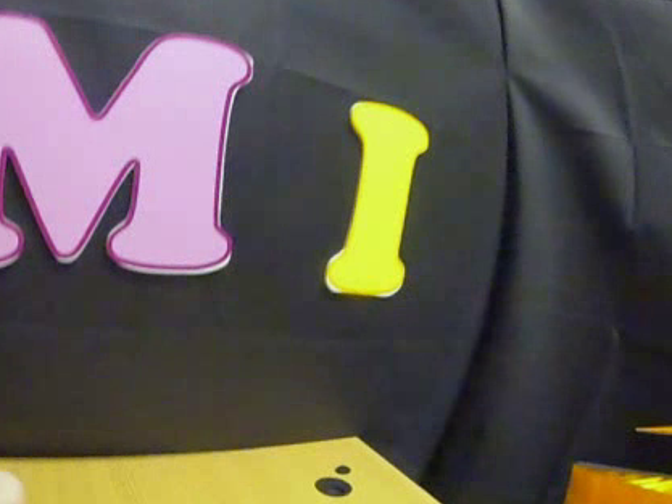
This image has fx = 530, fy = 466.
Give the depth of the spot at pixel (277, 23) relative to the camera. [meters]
0.594 meters
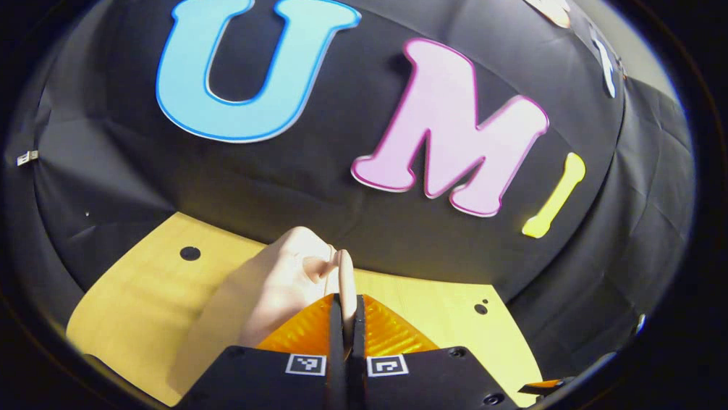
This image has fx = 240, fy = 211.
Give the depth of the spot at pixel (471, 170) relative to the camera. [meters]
0.413 meters
